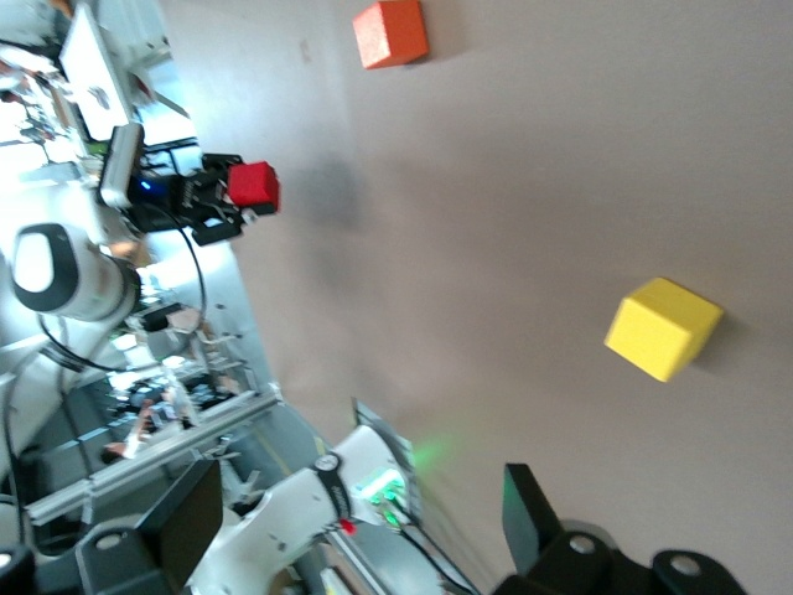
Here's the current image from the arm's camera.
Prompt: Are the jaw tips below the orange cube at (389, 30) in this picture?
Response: yes

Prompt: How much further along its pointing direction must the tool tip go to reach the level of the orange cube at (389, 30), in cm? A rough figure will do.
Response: 32

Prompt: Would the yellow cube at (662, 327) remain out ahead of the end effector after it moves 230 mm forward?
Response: no

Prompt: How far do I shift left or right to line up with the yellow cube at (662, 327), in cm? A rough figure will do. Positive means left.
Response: -19

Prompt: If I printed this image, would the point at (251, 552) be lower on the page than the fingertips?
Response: yes

